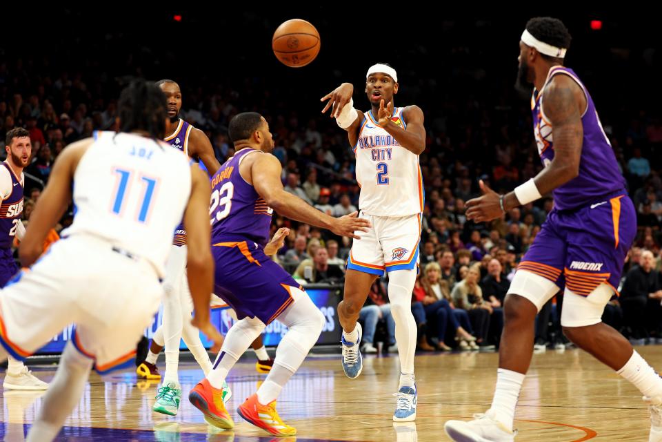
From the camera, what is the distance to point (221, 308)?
24033 mm

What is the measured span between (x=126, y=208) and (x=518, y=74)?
3828mm

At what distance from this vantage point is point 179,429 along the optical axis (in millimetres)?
11225

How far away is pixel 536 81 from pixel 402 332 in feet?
12.7

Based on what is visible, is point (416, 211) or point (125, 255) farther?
point (416, 211)

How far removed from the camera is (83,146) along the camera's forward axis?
23.9 feet

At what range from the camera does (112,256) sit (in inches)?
269

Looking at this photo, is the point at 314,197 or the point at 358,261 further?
the point at 314,197

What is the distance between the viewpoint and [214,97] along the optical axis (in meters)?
38.2

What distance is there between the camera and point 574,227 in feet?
30.8

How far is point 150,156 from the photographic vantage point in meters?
7.26

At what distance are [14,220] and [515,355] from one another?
334 inches

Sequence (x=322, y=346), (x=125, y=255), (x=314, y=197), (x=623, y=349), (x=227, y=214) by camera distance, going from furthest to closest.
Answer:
(x=314, y=197) → (x=322, y=346) → (x=227, y=214) → (x=623, y=349) → (x=125, y=255)

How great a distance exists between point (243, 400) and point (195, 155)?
6.92ft

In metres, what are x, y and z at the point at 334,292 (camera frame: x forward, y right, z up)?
(27.34, 0.06, -1.09)

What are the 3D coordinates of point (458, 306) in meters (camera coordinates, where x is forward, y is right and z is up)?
(30.15, 2.15, -1.45)

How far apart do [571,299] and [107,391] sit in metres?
7.65

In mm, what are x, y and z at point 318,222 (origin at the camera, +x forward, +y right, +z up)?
(9883, -71, -10)

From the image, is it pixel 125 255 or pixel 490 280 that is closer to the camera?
pixel 125 255

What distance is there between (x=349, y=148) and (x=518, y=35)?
12.9m

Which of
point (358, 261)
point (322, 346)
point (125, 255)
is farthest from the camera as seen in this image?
point (322, 346)

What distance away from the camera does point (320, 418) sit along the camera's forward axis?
40.7 ft

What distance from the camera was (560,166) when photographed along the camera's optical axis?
908cm
